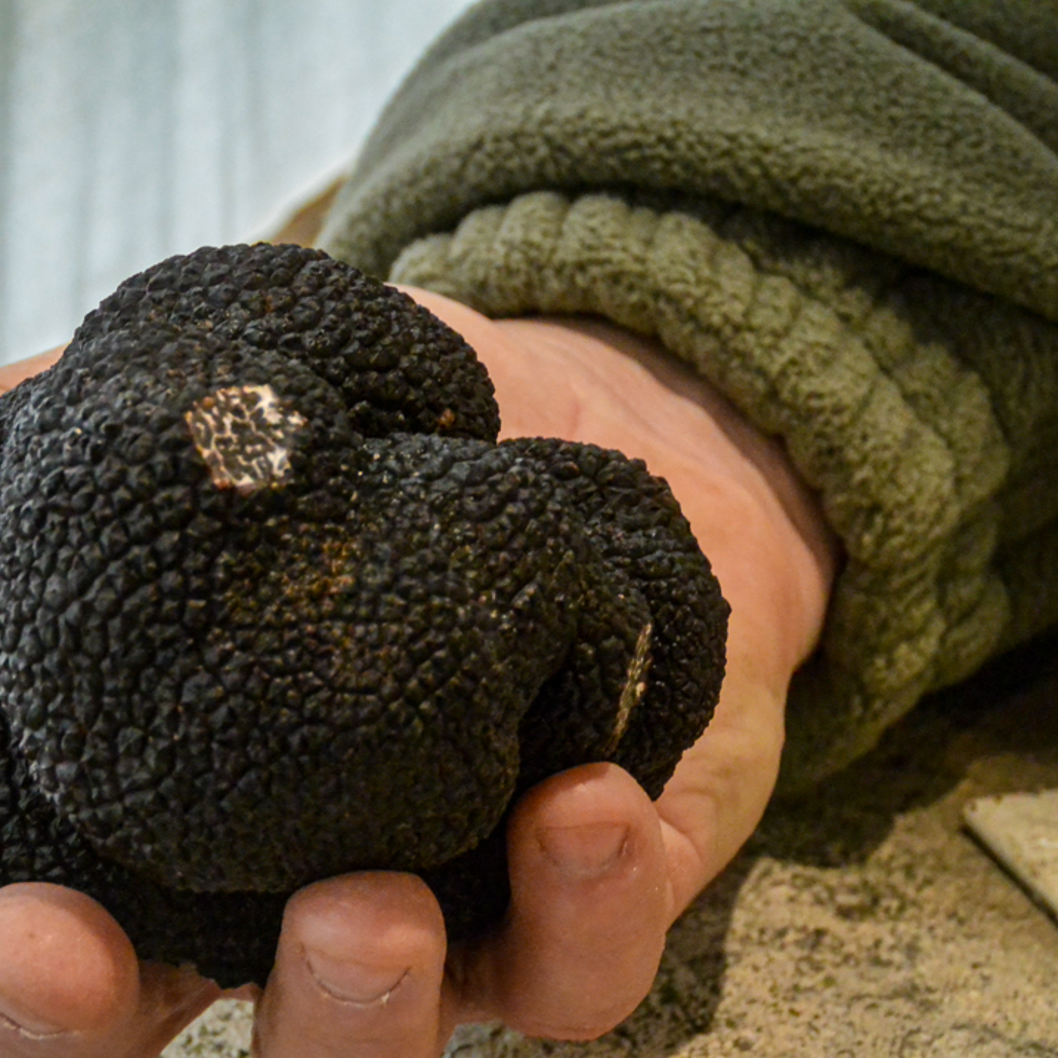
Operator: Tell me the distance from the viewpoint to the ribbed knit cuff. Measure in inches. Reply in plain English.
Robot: Relative to the camera, the ribbed knit cuff sits at a depth of 8.2 inches.
